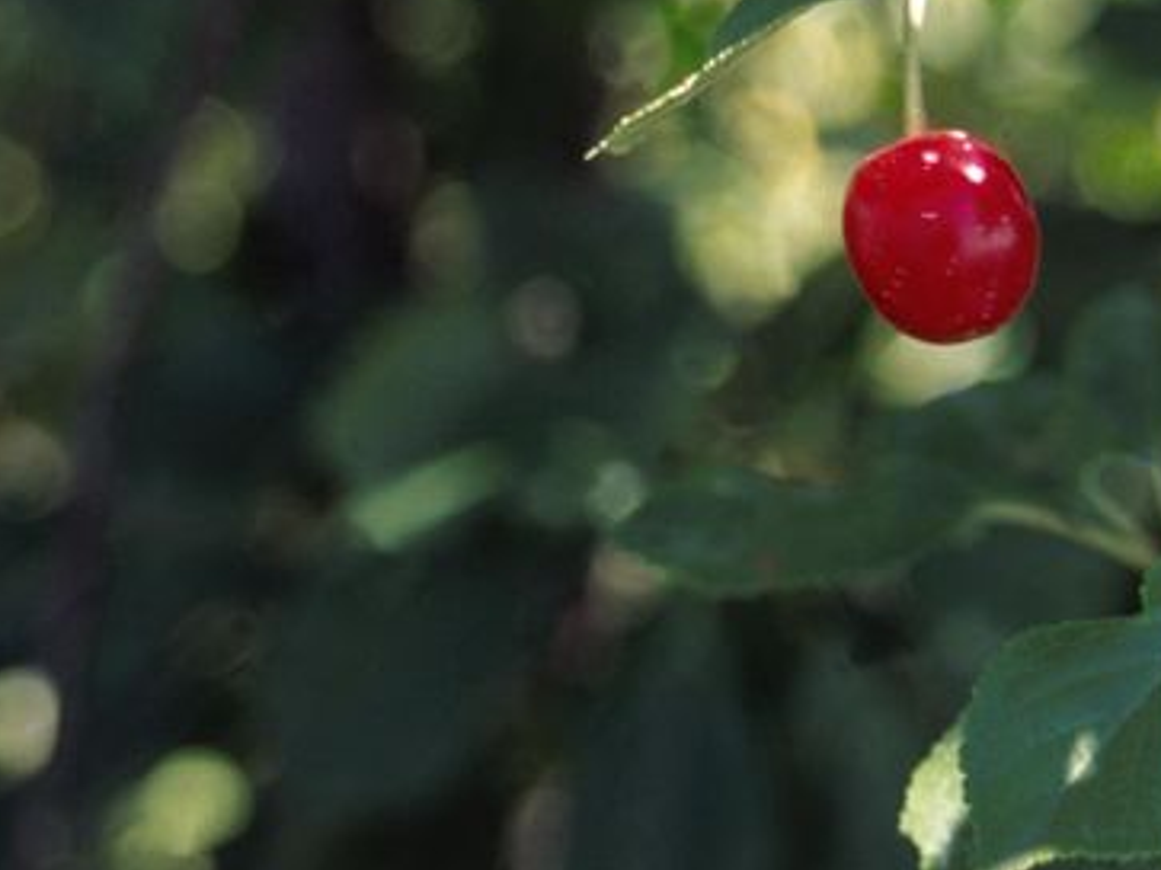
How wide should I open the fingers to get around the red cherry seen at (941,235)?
17 mm.
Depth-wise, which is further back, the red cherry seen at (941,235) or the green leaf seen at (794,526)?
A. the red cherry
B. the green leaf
B. the green leaf
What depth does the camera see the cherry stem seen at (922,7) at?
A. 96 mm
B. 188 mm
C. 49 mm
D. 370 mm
D. 370 mm
